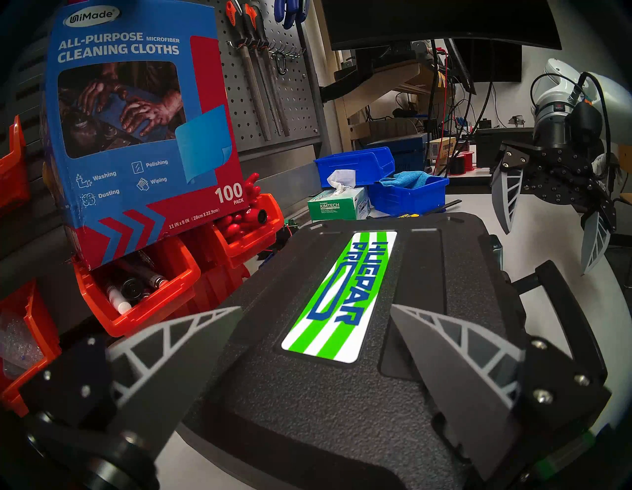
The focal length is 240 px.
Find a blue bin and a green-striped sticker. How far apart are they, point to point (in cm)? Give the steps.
Blue bin: at (391, 199), depth ≈ 56.3 cm
Green-striped sticker: at (330, 329), depth ≈ 12.6 cm
Gap across the image ≈ 23.3 cm
Depth gap = 56.3 − 12.6 = 43.7 cm
Straight-line distance = √(gap across the image² + depth gap²) = √(23.3² + 43.7²) = 49.5 cm
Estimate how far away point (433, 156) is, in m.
0.829
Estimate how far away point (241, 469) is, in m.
0.080
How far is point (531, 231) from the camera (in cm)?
37.8
